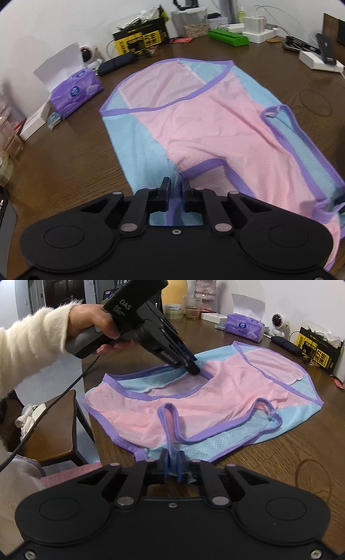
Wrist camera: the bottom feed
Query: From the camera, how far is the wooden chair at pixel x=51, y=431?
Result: I'd estimate 570 mm.
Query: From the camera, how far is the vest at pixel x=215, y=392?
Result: I'd estimate 240 mm.
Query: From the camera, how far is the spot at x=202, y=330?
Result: I'd estimate 511 mm.
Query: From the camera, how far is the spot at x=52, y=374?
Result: I'd estimate 1805 mm.
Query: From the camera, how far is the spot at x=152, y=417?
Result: I'd estimate 197 mm.
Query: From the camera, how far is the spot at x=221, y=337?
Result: I'd estimate 458 mm.
